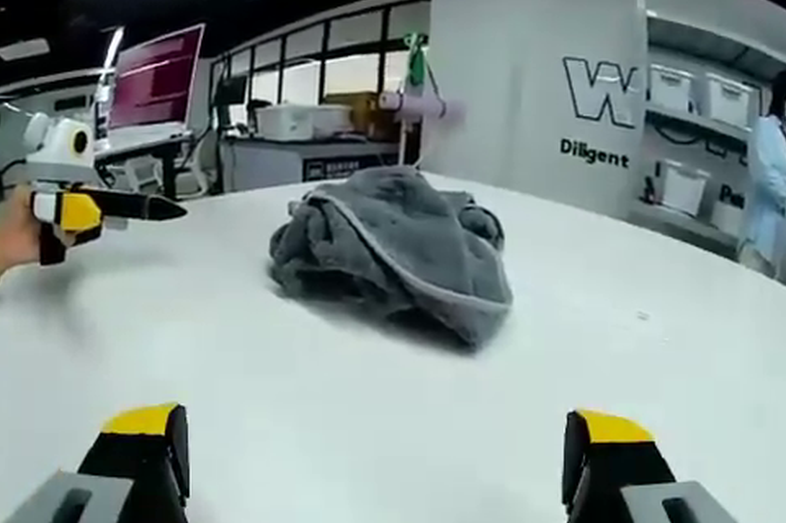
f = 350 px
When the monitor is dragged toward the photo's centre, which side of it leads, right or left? right
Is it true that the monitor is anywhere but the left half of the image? no
